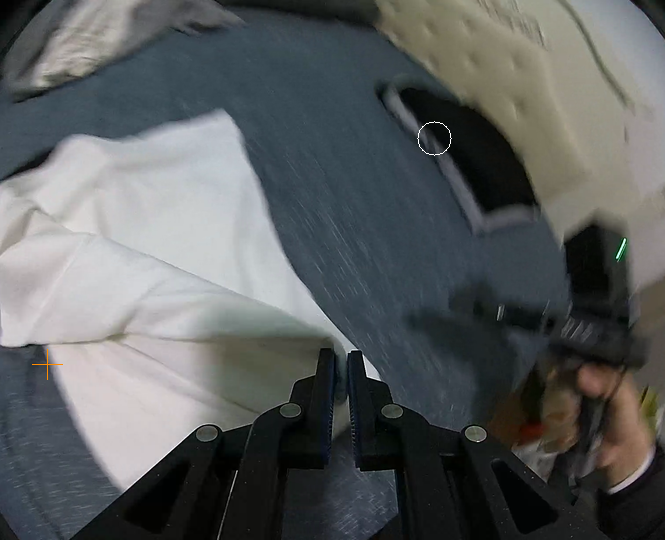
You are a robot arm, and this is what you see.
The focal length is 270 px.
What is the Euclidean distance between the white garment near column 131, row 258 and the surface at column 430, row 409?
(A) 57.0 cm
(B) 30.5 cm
B

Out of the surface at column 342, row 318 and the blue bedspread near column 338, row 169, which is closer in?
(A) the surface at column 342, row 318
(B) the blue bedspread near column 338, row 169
A

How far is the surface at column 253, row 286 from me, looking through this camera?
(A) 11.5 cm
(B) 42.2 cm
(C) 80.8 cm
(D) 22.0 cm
D

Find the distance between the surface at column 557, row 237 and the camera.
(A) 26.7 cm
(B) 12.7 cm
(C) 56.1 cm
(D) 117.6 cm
C

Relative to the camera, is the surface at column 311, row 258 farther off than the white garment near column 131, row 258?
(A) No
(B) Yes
B

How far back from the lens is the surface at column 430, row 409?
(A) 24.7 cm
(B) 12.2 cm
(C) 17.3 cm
A

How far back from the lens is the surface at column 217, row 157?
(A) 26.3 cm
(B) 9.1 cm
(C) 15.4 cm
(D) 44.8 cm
A

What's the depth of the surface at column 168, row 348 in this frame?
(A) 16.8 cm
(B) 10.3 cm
A

